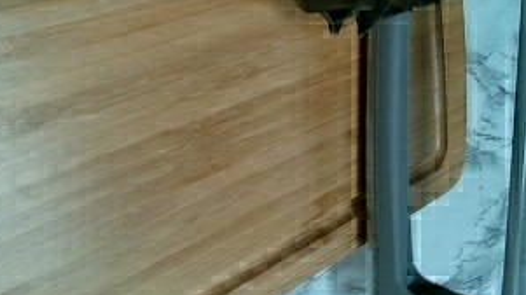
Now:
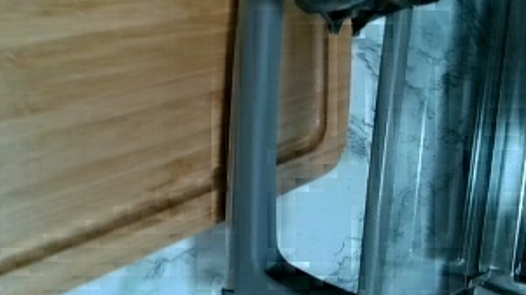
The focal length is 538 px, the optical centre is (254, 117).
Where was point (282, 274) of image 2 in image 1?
[421, 289]
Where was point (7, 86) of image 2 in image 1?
[196, 152]
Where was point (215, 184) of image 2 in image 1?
[355, 212]
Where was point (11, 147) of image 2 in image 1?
[201, 202]
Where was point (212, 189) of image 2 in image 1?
[352, 217]
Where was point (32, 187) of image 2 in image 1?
[218, 233]
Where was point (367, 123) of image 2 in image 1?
[478, 132]
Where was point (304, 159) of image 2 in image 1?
[430, 178]
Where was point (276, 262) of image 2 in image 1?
[414, 277]
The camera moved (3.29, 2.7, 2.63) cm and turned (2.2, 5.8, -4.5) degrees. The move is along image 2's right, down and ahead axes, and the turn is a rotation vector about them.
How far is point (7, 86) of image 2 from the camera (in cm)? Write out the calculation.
Match in image 1: (196, 152)
Lens distortion: small
Without the rotation = (196, 152) rotated by (-2.2, -5.8, 4.5) degrees = (136, 167)
Shift in x = 136 − 7 = 129 px
Pixels from centre = 136 − 254 = -118 px
Depth = (focal length × move right − pixels from centre × move ahead) ÷ shift = (538 × 3.29 − (-118) × 2.63) ÷ 129 = (1770.02 − (-310.34)) ÷ 129 = 2080.36 ÷ 129 = 16.1 cm
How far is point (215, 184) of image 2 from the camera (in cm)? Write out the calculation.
Match in image 1: (355, 212)
Lens distortion: small
Without the rotation = (355, 212) rotated by (-2.2, -5.8, 4.5) degrees = (292, 238)
Shift in x = 292 − 215 = 77 px
Pixels from centre = 292 − 254 = 38 px
Depth = (focal length × move right − pixels from centre × move ahead) ÷ shift = (538 × 3.29 − 38 × 2.63) ÷ 77 = (1770.02 − 99.94) ÷ 77 = 1670.08 ÷ 77 = 21.7 cm
